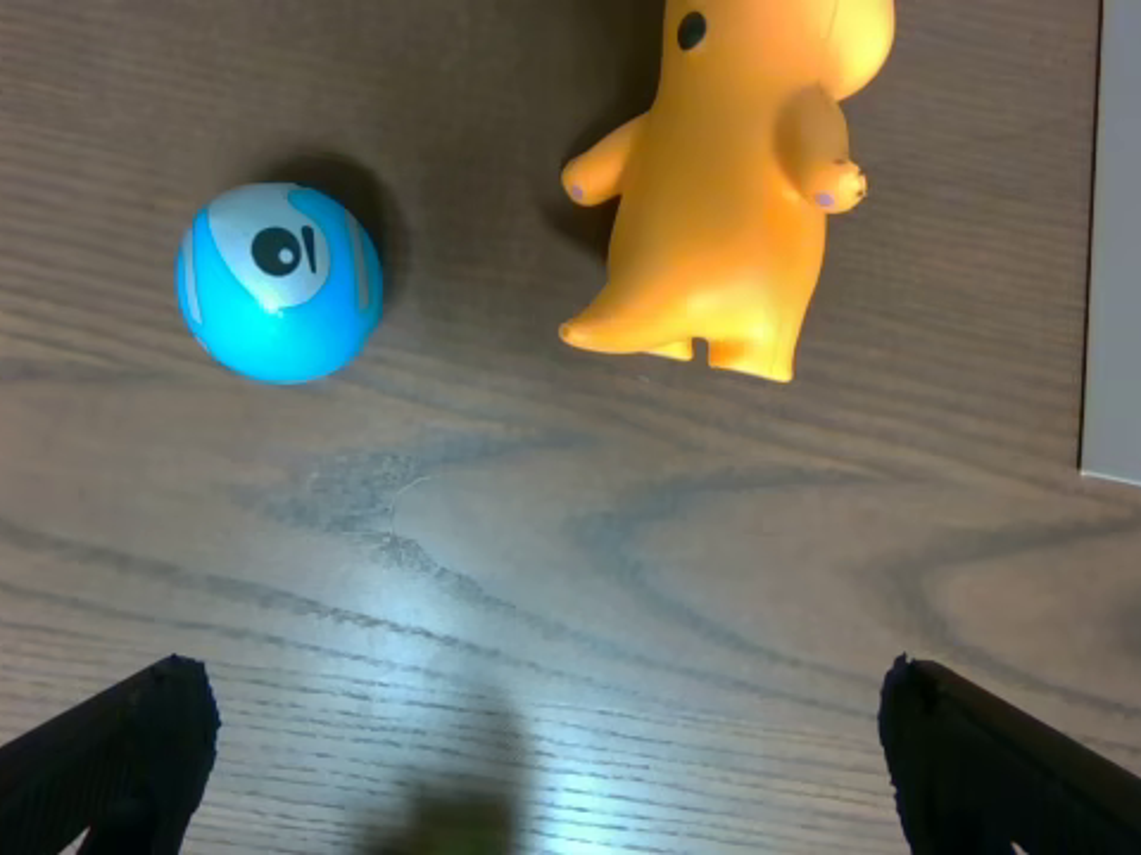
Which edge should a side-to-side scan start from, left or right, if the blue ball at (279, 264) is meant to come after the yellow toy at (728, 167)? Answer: right
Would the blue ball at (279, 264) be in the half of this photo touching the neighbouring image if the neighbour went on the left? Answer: yes
